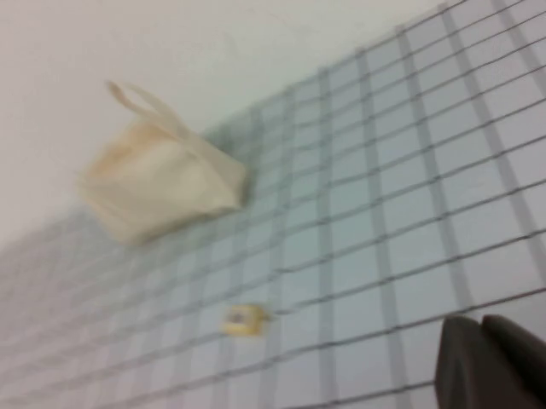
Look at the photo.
> Find the distance between the eraser located at (243, 320) and the spot at pixel (208, 184). I need it in centimetres. Roughly is fine. Don't use digits.
seventeen centimetres
> Report the depth value at the pencil case located at (163, 179). I need it in centimetres. Roughly is fine. Don't use digits.
fifty-five centimetres
> Depth of the spot at pixel (208, 184) from the viewer, in centimetres? Roughly is fine. Don't use digits.
fifty-four centimetres
> How far away from the viewer does the eraser located at (243, 320) sit, in centimetres? Roughly is fine. Don't use digits.
forty-three centimetres
> distance from camera to the spot at pixel (149, 160), in centimetres? Roughly is fine. Don't use digits.
fifty-six centimetres
> Which one's nearer, the spot at pixel (258, 162) or the spot at pixel (465, 99)?
the spot at pixel (465, 99)
> Next: the spot at pixel (530, 235) or the spot at pixel (124, 124), which is closer to the camera?
the spot at pixel (530, 235)
> Compute the depth of the spot at pixel (423, 149) in camera coordinates. I need it in centimetres. Roughly is fine. Don't use digits.
forty-five centimetres
